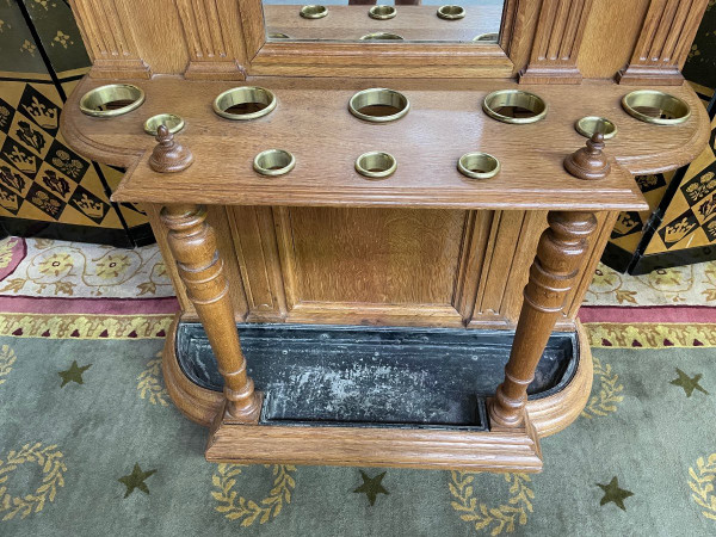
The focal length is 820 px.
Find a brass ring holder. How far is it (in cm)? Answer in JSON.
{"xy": [655, 104], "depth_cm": 133.3}
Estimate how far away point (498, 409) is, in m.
1.531
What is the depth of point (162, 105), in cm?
133.5
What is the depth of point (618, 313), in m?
1.853
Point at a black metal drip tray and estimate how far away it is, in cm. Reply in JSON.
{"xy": [374, 374], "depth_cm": 163.3}
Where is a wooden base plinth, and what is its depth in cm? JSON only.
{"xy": [381, 439], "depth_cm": 153.1}
